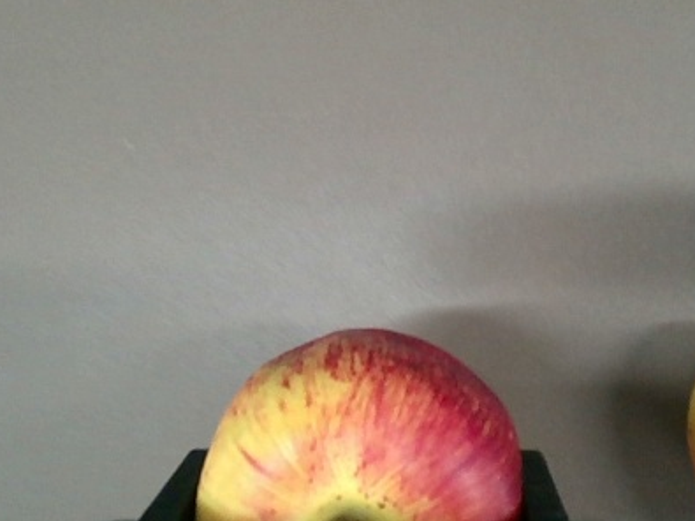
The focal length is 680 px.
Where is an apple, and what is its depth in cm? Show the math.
Pixel: (359, 490)
Endpoints: (197, 495), (519, 495)
Span in the image = 519 - 197 = 322 px
Real span ≈ 6.2 cm
Distance from the camera = focal length * real span / span in the image = 680 * 6.2 / 322 = 13.1 cm
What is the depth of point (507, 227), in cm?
22.2
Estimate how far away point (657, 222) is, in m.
0.214
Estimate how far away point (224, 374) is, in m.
0.237
